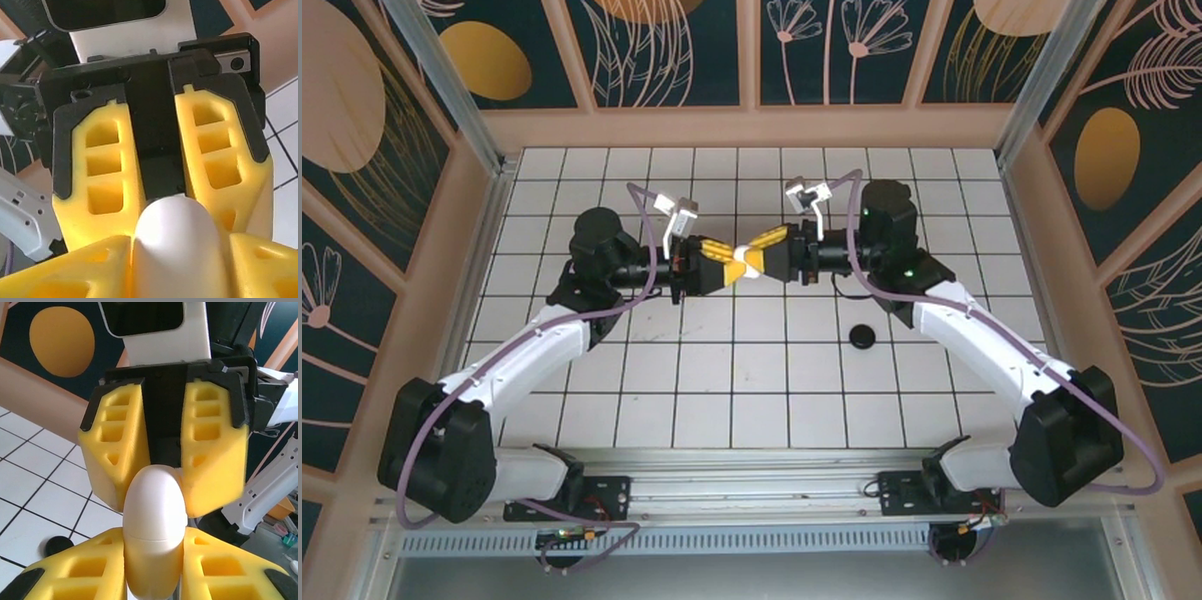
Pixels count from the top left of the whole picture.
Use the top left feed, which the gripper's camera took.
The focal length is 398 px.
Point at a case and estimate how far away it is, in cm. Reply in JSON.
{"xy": [176, 251], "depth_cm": 7.9}
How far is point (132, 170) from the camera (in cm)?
12.1
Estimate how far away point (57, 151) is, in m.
0.130
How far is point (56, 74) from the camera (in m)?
0.158
